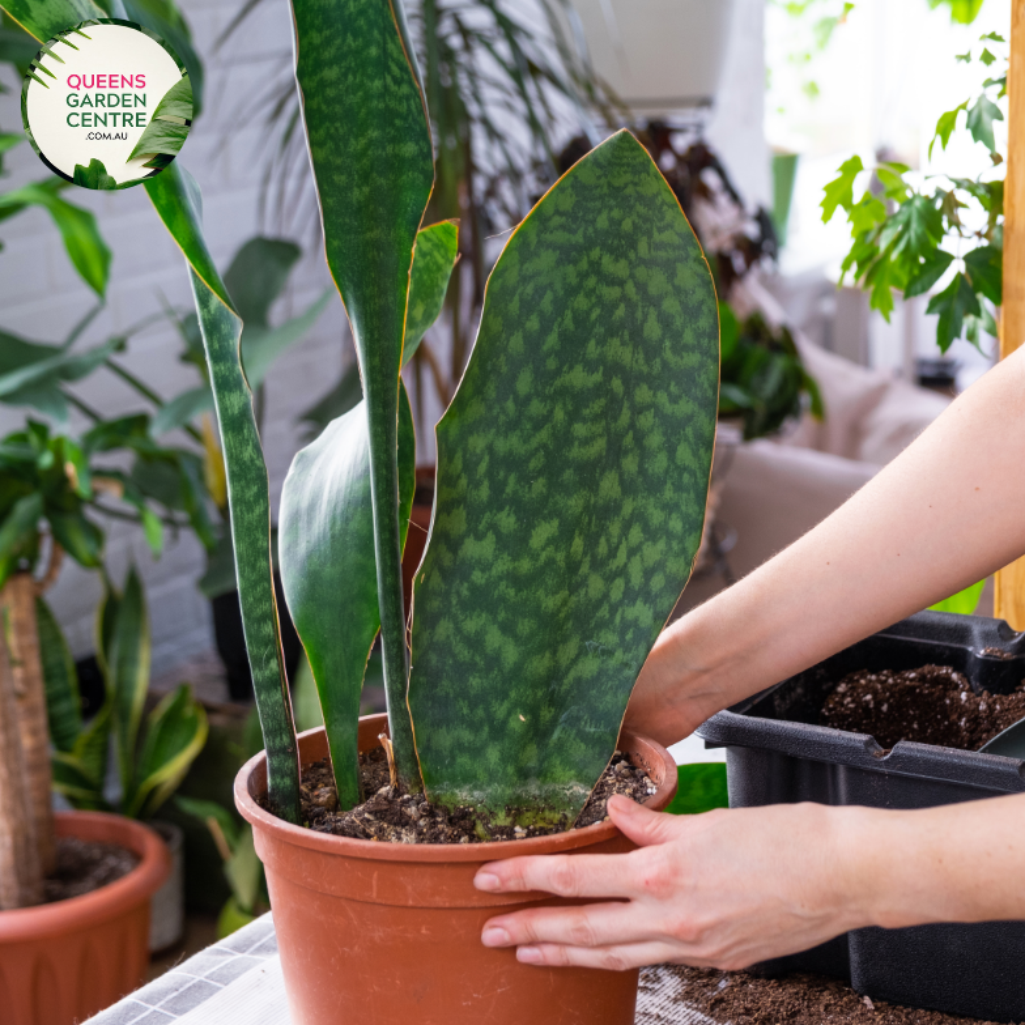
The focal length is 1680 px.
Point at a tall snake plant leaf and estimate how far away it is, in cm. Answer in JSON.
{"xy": [566, 493], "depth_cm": 78.3}
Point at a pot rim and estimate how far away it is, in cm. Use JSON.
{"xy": [442, 851], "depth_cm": 74.8}
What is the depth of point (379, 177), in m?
0.73
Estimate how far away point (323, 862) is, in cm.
76.9
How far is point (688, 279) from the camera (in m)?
0.76
